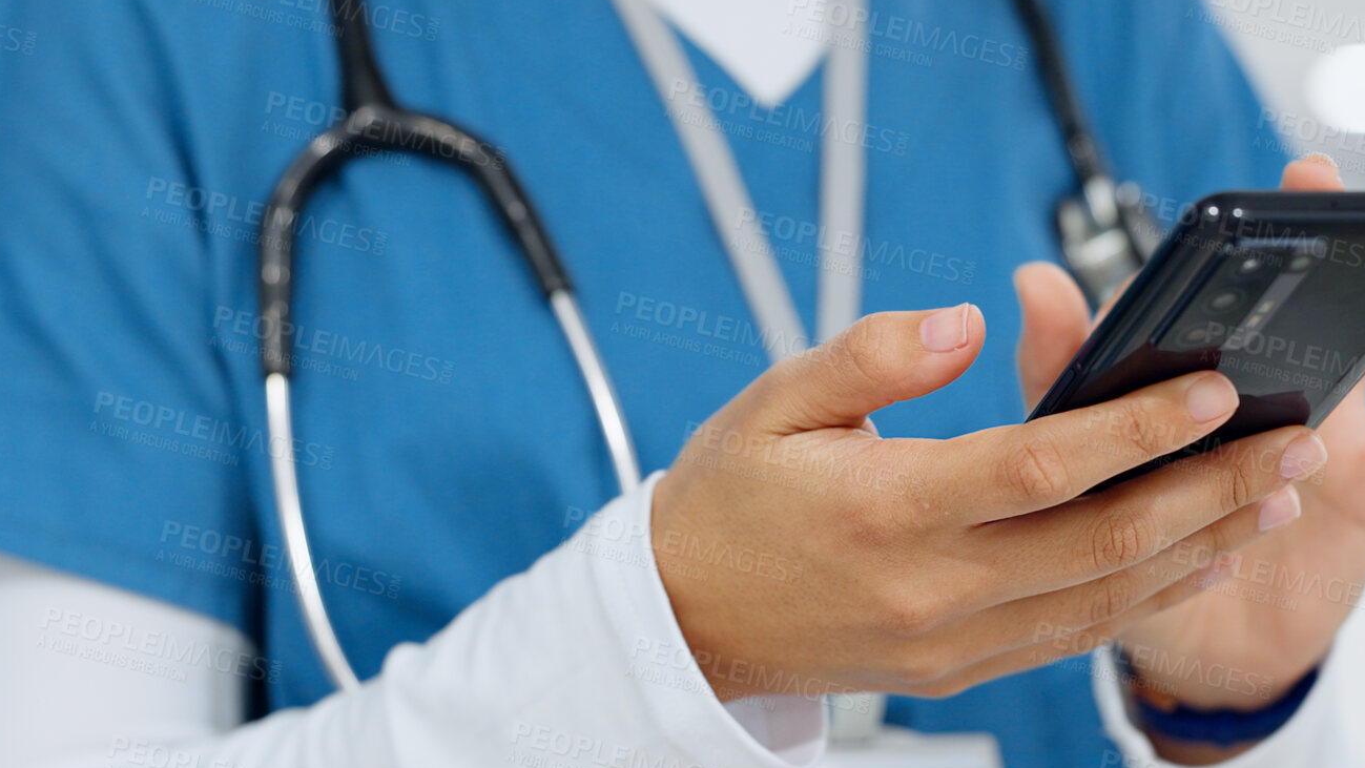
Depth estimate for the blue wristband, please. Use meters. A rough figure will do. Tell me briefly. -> 0.48 meters or so.
